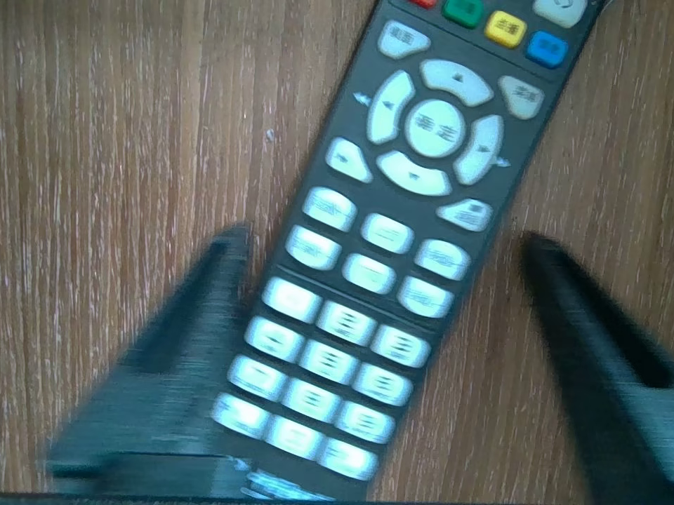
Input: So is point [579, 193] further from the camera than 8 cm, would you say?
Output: Yes
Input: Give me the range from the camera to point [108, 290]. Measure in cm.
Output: About 13.9 cm.
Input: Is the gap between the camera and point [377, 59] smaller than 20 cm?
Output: Yes
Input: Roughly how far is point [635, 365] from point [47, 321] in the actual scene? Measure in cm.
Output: Estimated: 15.6 cm.
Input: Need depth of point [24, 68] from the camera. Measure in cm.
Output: About 12.7 cm.
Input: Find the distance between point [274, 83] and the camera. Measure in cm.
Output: Depth: 12.4 cm.
